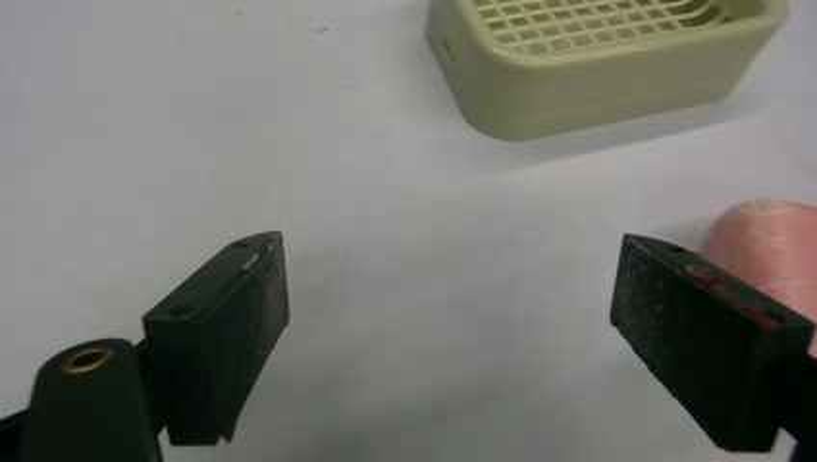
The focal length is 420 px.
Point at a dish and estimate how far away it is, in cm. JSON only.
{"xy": [598, 68], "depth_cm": 14.0}
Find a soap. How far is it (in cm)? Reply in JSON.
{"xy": [765, 231], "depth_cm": 10.9}
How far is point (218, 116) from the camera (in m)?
0.164
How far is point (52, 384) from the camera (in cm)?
5.5
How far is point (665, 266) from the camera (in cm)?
7.6
